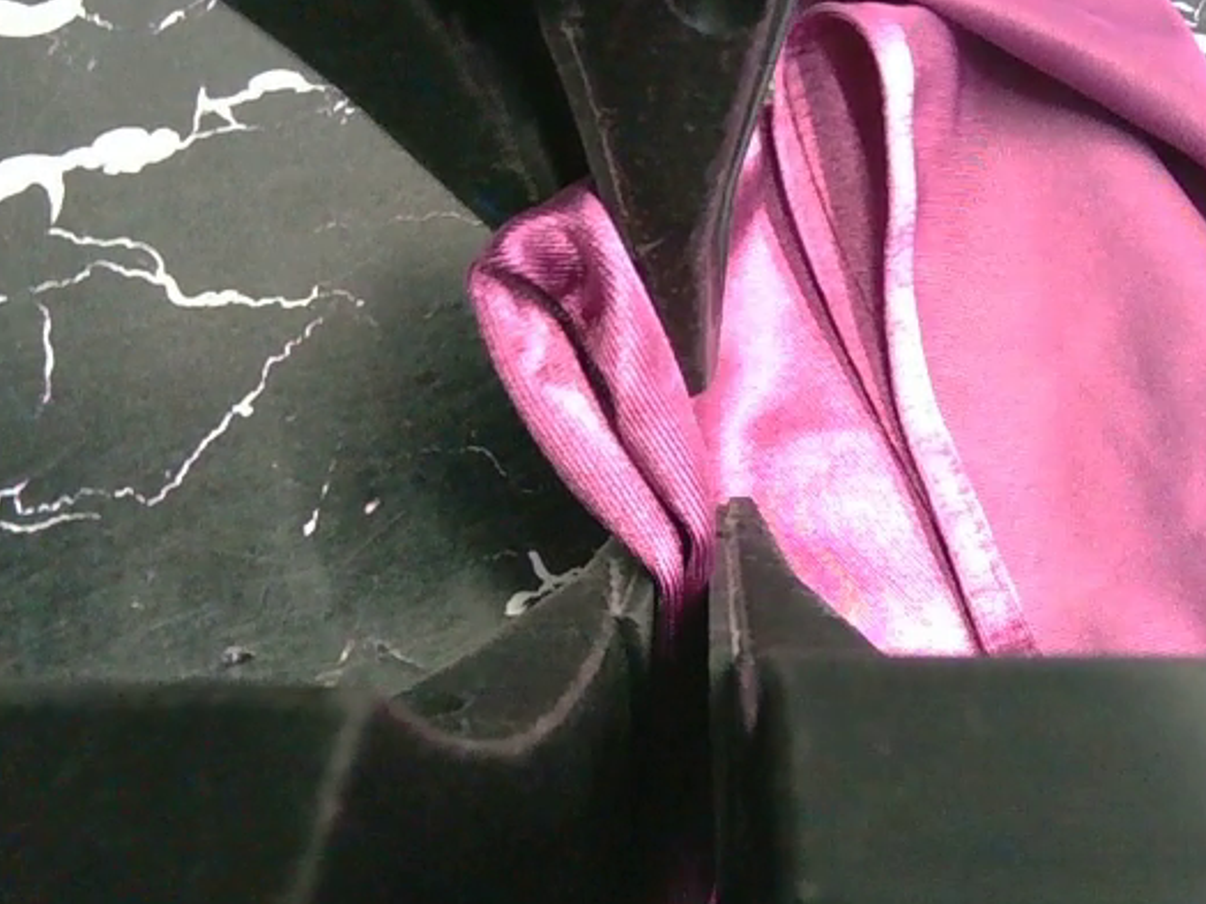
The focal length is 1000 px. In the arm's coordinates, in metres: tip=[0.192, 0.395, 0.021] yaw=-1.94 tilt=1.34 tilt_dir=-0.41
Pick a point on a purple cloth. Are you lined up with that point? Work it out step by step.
Purple cloth: at (1027, 431)
Going straight down, the gripper lands at: (687, 519)
Gap right in the picture ≈ 0.056 m
Gap up in the picture ≈ 0.018 m
Picture right, in the arm's axes = (cos(yaw), sin(yaw)) = (cos(-1.94), sin(-1.94)) = (-0.361, -0.933)
Picture up, in the arm's axes = (-sin(yaw), cos(yaw)) = (0.933, -0.361)
Move = gap right * picture right + gap up * picture up = 0.056 * (-0.361, -0.933) + 0.018 * (0.933, -0.361) = (-0.003, -0.059) m
New position = tip + move = (0.192, 0.395) + (-0.003, -0.059) = (0.189, 0.336) m
Distance to move = sqrt((-0.003)^2 + (-0.059)^2) = 0.059 m
Lined up (within 0.02 m)? 0.059 >= 0.02, so no
